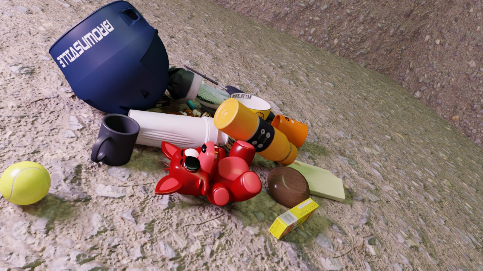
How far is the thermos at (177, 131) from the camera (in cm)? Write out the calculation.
Edge pixels: (140, 128), (228, 136)
Real span across the line of sight ~ 20.2 cm
Span in the image = sqrt((228 - 140)**2 + (136 - 128)**2) = 88 px
Focal length ~ 350 px
Depth = focal length * real span / span in the image = 350 * 20.2 / 88 = 80.3 cm
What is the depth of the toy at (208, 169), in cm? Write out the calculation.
Edge pixels: (154, 189), (261, 187)
Real span across the line of sight ~ 21.6 cm
Span in the image = sqrt((261 - 154)**2 + (189 - 187)**2) = 107 px
Depth = focal length * real span / span in the image = 350 * 21.6 / 107 = 70.7 cm
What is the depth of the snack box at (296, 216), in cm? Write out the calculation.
Edge pixels: (270, 233), (315, 202)
Real span across the line of sight ~ 11.7 cm
Span in the image = sqrt((315 - 270)**2 + (233 - 202)**2) = 55 px
Depth = focal length * real span / span in the image = 350 * 11.7 / 55 = 74.5 cm
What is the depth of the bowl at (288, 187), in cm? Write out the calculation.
Edge pixels: (267, 187), (309, 187)
Real span across the line of sight ~ 9.9 cm
Span in the image = 309 - 267 = 42 px
Depth = focal length * real span / span in the image = 350 * 9.9 / 42 = 82.5 cm
